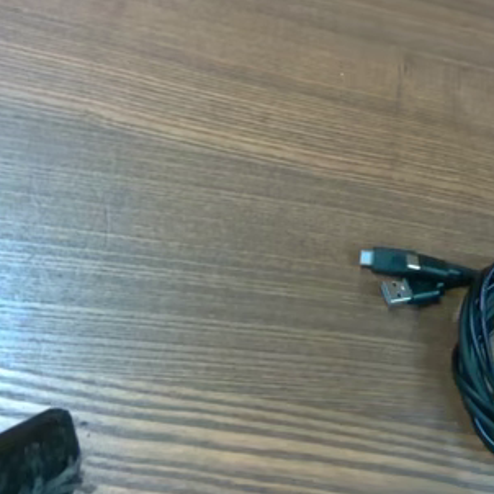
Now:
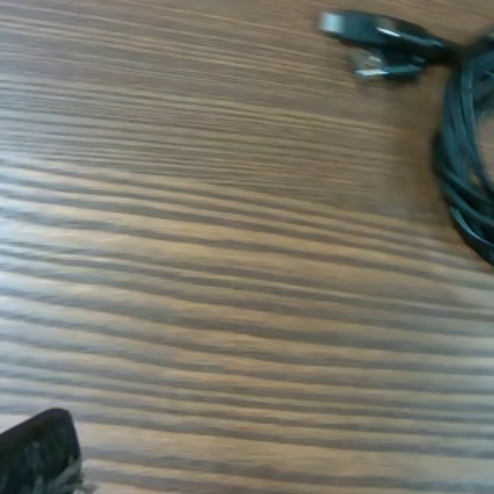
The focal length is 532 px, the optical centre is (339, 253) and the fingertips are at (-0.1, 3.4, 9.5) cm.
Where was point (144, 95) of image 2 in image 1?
[213, 323]
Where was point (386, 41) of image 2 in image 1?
[411, 272]
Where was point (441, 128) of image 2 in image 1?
[461, 346]
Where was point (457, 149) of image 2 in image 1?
[475, 366]
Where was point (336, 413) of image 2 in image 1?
out of view
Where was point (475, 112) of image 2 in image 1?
[489, 331]
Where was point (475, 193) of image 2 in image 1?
[492, 408]
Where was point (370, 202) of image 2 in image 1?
[400, 412]
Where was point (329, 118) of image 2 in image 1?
[364, 337]
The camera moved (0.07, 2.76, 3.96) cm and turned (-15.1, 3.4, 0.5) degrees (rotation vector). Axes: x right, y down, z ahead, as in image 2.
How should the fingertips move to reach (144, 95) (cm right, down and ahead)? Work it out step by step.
Match in image 1: (213, 323)
Lens distortion: small
Corrected for the turn = (213, 323) rotated by (15.1, -3.4, -0.5) degrees = (179, 183)
Disparity in y = 183 - 95 = 88 px
Pixels from centre = 183 - 253 = -70 px
Depth = (focal length * move down - pixels from centre * move ahead) / disparity = (532 * 2.76 - (-70) * 3.96) / 88 = (1468.32 - (-277.2)) / 88 = 1745.52 / 88 = 19.8 cm
Right of the camera = (x - centre x) * depth / focal length = (144 - 339) * 19.8 / 532 = -7.3 cm
Down from the camera = (y - centre y) * depth / focal length = (95 - 253) * 19.8 / 532 = -5.9 cm
From the fingertips = (right, down, depth) - fingertips = (-7.3, -5.9, 19.8) - (-0.1, 3.4, 9.5) = (-7.2, -9.3, 10.3) cm
Between the fingers? no
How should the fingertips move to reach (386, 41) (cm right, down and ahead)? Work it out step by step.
Match in image 1: (411, 272)
Lens distortion: small
Corrected for the turn = (411, 272) rotated by (15.1, -3.4, -0.5) degrees = (380, 129)
Disparity in y = 129 - 41 = 88 px
Pixels from centre = 129 - 253 = -124 px
Depth = (focal length * move down - pixels from centre * move ahead) / disparity = (532 * 2.76 - (-124) * 3.96) / 88 = (1468.32 - (-491.04)) / 88 = 1959.36 / 88 = 22.3 cm
Right of the camera = (x - centre x) * depth / focal length = (386 - 339) * 22.3 / 532 = 2.0 cm
Down from the camera = (y - centre y) * depth / focal length = (41 - 253) * 22.3 / 532 = -8.9 cm
From the fingertips = (right, down, depth) - fingertips = (2.0, -8.9, 22.3) - (-0.1, 3.4, 9.5) = (2.1, -12.3, 12.8) cm
Between the fingers? no
